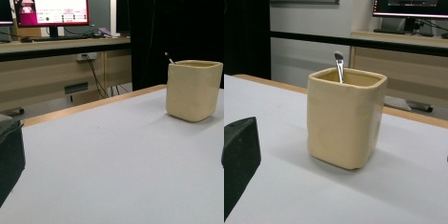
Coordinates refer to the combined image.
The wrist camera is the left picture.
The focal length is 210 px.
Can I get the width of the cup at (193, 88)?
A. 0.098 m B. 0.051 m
A. 0.098 m

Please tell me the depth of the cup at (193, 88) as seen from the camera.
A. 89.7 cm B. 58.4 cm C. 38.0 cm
C. 38.0 cm

